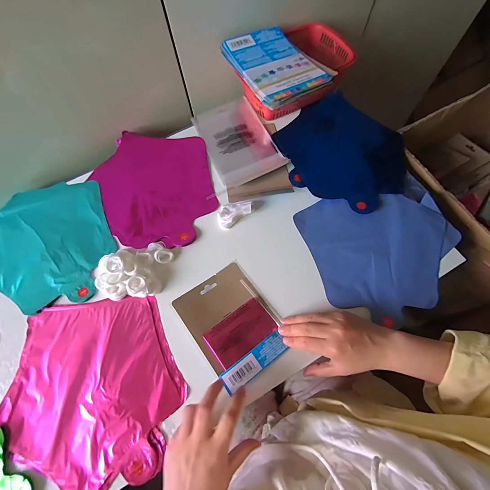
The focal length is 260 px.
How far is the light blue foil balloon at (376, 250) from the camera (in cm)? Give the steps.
Opposite edges: (342, 199), (399, 328)
Actual size: about 22.7 cm
Apparent size = sqrt((399 - 342)^2 + (328 - 199)^2) = 141 px
Distance from the camera = focal length * actual size / apparent size = 260 * 22.7 / 141 = 41.9 cm
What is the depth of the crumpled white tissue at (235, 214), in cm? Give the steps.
Opposite edges: (219, 224), (251, 200)
Actual size: about 6.9 cm
Apparent size = sqrt((251 - 219)^2 + (224 - 200)^2) = 40 px
Distance from the camera = focal length * actual size / apparent size = 260 * 6.9 / 40 = 44.9 cm
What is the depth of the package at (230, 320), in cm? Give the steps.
Opposite edges: (205, 281), (262, 370)
Actual size: about 15.3 cm
Apparent size = sqrt((262 - 205)^2 + (370 - 281)^2) = 106 px
Distance from the camera = focal length * actual size / apparent size = 260 * 15.3 / 106 = 37.5 cm
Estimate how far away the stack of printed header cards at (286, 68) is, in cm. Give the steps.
Opposite edges: (221, 46), (337, 73)
Actual size: about 20.6 cm
Apparent size = sqrt((337 - 221)^2 + (73 - 46)^2) = 119 px
Distance from the camera = focal length * actual size / apparent size = 260 * 20.6 / 119 = 45.0 cm
